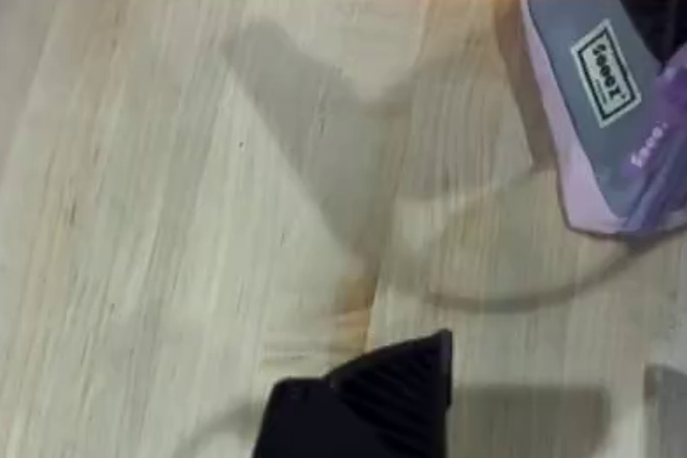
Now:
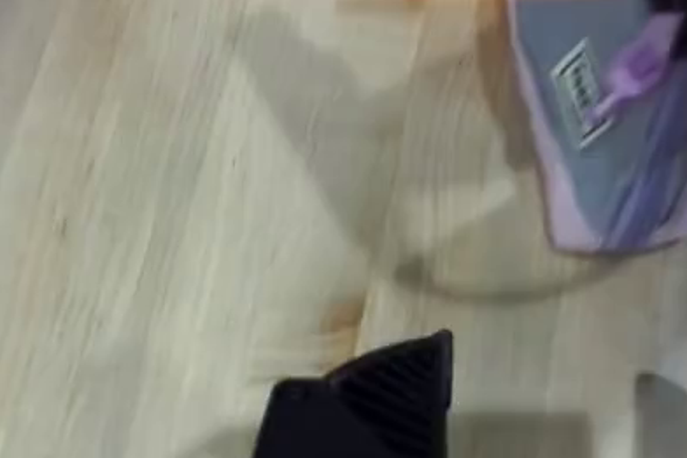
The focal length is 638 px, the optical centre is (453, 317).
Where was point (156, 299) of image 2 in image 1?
[168, 282]
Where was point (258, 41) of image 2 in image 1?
[263, 17]
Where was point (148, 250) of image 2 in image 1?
[158, 233]
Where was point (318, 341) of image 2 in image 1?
[330, 323]
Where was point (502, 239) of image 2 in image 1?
[514, 217]
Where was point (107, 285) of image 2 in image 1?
[119, 269]
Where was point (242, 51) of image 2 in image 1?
[248, 28]
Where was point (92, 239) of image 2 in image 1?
[102, 223]
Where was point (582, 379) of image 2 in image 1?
[597, 359]
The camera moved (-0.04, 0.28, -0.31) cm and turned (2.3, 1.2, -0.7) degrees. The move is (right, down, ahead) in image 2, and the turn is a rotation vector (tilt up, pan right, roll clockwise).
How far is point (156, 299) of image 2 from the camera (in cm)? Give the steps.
Match in image 1: (168, 282)
Lens distortion: small
With the camera's turn undone = (168, 282) rotated by (-2.3, -1.2, 0.7) degrees = (153, 304)
Shift in y = 304 − 299 = 5 px, too small to triangulate
Depth ≈ 29.9 cm
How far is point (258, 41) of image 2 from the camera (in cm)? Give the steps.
Match in image 1: (263, 17)
Lens distortion: small
With the camera's turn undone = (263, 17) rotated by (-2.3, -1.2, 0.7) degrees = (255, 44)
Shift in x = 255 − 258 = -3 px, too small to triangulate
Depth ≈ 33.0 cm
